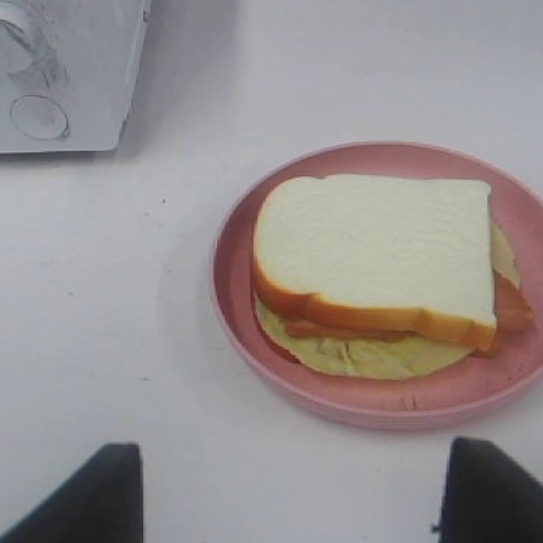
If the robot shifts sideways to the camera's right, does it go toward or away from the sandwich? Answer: toward
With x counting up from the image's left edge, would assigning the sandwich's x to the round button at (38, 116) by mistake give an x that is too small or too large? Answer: too large
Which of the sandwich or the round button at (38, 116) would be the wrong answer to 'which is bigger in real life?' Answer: the round button
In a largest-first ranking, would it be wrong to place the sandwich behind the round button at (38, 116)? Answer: yes
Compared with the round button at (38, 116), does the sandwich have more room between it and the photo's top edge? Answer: yes
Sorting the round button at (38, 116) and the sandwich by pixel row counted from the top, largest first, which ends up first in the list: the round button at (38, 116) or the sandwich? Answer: the sandwich
